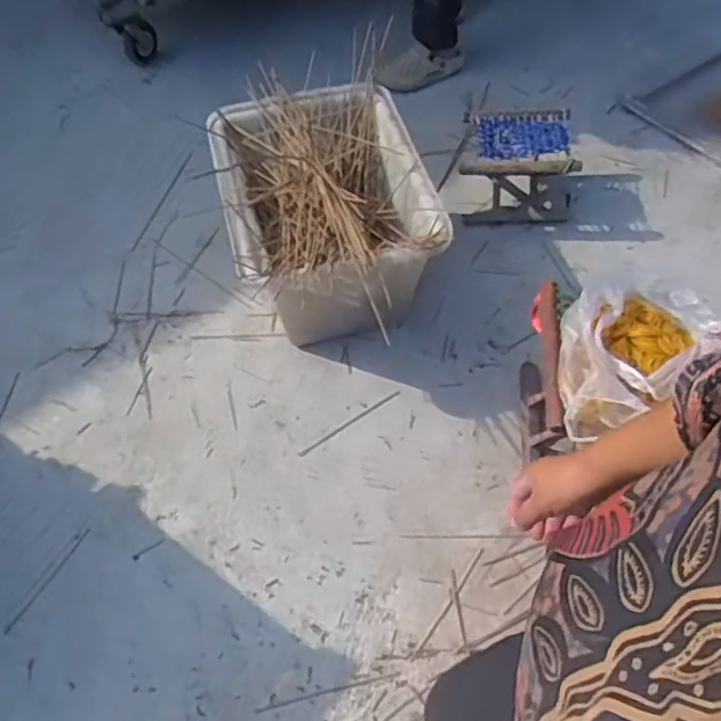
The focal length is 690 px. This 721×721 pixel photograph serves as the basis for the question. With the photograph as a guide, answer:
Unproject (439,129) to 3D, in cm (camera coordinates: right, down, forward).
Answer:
(22.2, -64.7, 192.9)

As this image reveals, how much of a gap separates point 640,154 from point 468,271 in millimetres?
654

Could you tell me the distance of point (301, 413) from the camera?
4.930ft

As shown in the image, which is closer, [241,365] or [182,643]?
[182,643]

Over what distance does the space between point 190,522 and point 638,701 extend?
1.224 metres

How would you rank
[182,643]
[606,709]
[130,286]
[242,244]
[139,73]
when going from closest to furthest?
[606,709], [182,643], [242,244], [130,286], [139,73]

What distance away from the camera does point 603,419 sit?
3.619 ft

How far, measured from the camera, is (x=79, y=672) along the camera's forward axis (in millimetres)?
1201

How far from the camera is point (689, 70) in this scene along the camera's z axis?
6.789ft

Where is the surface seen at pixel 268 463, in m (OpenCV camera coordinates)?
(-0.192, 0.214, 1.437)

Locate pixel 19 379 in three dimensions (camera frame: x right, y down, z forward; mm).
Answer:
(-777, 44, 1570)

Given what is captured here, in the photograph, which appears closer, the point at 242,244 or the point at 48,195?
the point at 242,244

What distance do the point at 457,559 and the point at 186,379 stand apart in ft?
2.322

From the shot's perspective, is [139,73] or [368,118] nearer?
[368,118]

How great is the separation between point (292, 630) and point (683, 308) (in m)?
0.886

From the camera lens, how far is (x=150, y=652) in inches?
47.99

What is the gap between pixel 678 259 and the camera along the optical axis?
1.679 meters

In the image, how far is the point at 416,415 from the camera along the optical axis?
1488mm

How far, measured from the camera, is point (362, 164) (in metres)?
1.592

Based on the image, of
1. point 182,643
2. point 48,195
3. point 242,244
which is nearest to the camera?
point 182,643

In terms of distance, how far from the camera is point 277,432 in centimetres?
147.5

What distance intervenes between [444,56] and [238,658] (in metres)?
1.739

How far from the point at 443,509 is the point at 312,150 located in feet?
2.756
